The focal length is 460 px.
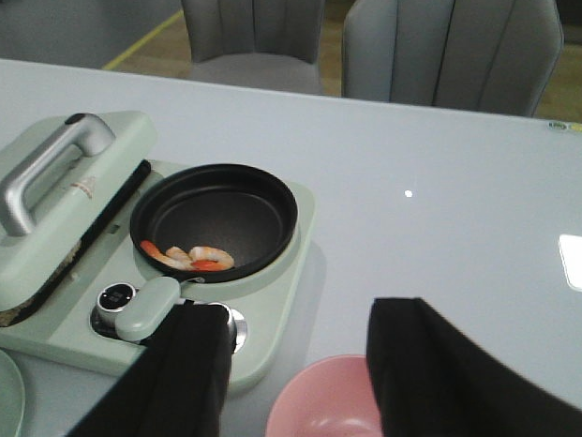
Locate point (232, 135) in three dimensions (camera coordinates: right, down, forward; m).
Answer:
(-0.090, -0.128, 0.711)

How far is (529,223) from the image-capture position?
0.562 meters

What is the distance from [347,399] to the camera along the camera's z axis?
384 millimetres

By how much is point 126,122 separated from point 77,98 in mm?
389

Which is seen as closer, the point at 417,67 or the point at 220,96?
the point at 220,96

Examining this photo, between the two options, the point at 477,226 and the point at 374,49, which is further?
the point at 374,49

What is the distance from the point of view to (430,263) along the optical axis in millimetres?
513

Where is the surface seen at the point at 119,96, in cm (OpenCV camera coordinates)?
(-30.1, -21.5, 80.9)

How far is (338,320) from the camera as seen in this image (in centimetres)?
45.3

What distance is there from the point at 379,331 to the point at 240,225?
38.4 cm

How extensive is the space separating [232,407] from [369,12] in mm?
969

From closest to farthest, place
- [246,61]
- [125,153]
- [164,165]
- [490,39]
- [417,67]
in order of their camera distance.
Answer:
[125,153]
[164,165]
[490,39]
[417,67]
[246,61]

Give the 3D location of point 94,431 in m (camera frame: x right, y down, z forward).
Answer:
(-0.029, 0.032, 0.070)

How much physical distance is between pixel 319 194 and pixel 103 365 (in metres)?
0.332

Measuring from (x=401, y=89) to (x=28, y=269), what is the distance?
3.433 ft

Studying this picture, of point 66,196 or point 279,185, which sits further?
point 279,185

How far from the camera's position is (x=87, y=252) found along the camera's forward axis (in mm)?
447

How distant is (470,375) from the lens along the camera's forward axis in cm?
7.8

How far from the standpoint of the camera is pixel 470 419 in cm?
7.5

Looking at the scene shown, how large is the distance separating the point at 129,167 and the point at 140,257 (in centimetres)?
9.5

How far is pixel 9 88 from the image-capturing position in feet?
2.748

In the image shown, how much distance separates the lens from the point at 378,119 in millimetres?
747

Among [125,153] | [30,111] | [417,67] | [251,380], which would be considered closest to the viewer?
[251,380]
